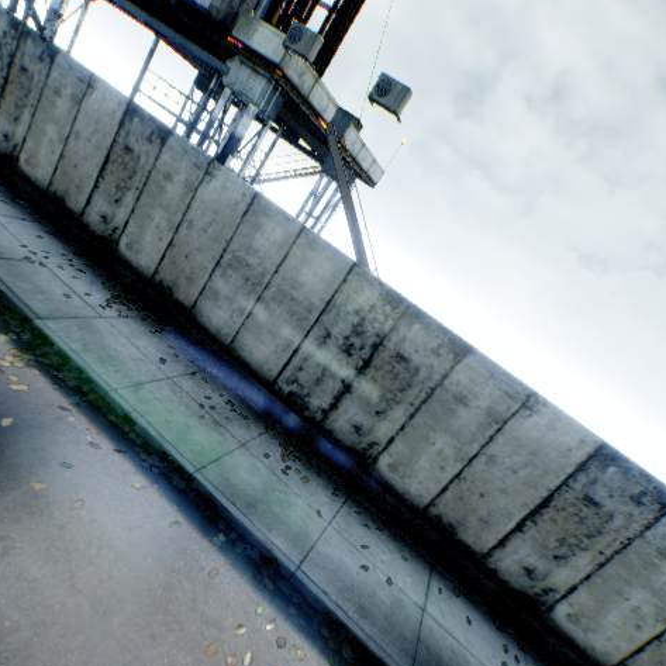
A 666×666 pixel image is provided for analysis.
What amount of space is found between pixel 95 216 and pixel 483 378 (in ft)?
29.4

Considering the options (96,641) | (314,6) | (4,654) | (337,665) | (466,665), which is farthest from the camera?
(314,6)

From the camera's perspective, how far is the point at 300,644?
4.99 metres

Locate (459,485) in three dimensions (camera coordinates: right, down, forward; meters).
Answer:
(2.18, 2.69, 7.93)

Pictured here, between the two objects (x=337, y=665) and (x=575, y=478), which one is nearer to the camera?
(x=337, y=665)

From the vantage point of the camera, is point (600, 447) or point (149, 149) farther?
point (149, 149)

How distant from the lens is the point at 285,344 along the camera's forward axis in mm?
8794

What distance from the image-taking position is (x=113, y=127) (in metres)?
9.79

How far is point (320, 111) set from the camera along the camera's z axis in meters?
17.1

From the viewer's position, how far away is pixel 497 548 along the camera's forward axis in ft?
25.5

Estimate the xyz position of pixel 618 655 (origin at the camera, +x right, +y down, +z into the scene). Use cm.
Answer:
(455, 520, 730)

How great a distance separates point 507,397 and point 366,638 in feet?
14.1

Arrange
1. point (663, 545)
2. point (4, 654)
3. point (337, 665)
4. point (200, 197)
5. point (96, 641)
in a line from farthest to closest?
point (200, 197)
point (663, 545)
point (337, 665)
point (96, 641)
point (4, 654)

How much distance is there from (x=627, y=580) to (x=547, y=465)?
6.87ft

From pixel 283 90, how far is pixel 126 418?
12.5m

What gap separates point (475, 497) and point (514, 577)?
4.89ft

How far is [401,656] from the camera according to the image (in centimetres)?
555

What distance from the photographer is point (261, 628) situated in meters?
4.83

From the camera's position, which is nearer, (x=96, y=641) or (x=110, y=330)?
(x=96, y=641)

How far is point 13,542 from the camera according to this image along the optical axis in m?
3.91

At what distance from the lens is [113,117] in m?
9.78

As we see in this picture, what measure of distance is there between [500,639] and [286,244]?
25.4ft

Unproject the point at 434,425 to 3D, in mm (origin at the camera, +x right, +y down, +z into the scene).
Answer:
(1745, 1669, 8019)
